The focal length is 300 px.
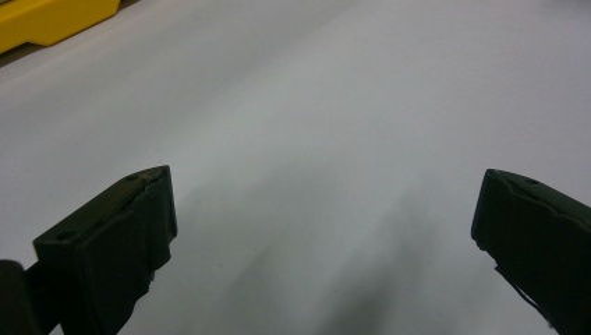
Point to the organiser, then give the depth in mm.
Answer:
(49, 21), 186 mm

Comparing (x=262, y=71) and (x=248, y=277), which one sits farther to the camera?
(x=262, y=71)

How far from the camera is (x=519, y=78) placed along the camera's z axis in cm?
19.2

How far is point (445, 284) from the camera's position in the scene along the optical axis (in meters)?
0.124

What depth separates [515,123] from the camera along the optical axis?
6.77 inches

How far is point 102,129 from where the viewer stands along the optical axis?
16.1 cm

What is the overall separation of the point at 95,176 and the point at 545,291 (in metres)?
0.174

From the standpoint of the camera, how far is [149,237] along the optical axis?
7.4 centimetres

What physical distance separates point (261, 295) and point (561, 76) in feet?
0.747

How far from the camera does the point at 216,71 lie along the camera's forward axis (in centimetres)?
18.7

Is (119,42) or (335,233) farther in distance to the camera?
(119,42)

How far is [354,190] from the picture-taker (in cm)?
14.6

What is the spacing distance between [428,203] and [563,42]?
0.177 metres

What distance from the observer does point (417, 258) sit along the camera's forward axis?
13.0 cm

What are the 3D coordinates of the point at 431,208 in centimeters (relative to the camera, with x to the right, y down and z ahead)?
(6.4, 1.9, 14.2)

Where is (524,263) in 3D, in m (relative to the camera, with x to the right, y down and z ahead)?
(0.055, 0.023, 0.072)

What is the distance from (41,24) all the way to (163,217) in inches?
7.44

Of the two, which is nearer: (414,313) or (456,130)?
(414,313)
